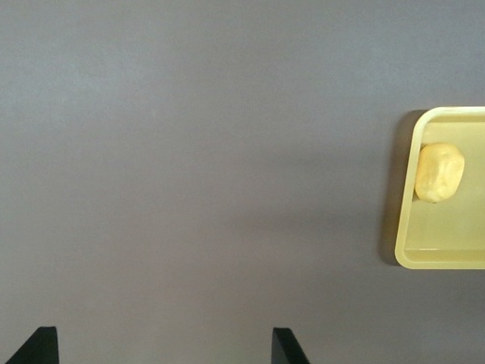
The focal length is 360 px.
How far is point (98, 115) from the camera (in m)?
0.58
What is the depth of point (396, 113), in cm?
55.8
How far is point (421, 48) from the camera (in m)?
0.53
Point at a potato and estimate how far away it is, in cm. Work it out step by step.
Position in the image: (438, 172)
Endpoints: (434, 202), (444, 144)
Span in pixels = sqrt((444 - 434)^2 + (202 - 144)^2) = 59 px
Physical span: about 8.9 cm
Depth = focal length * physical span / span in pixels = 360 * 8.9 / 59 = 54.3 cm
